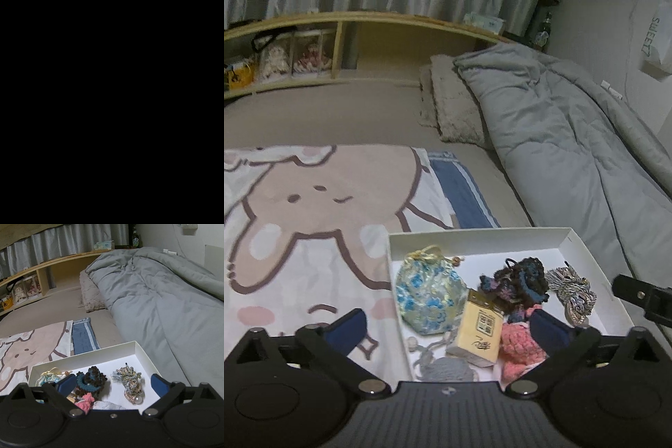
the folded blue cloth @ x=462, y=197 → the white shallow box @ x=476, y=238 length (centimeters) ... 13.3
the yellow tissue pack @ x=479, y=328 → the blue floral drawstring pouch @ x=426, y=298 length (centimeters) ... 6.5
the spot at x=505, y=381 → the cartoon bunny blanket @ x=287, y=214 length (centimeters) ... 37.8
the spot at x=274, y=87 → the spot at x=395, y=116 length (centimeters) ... 56.6
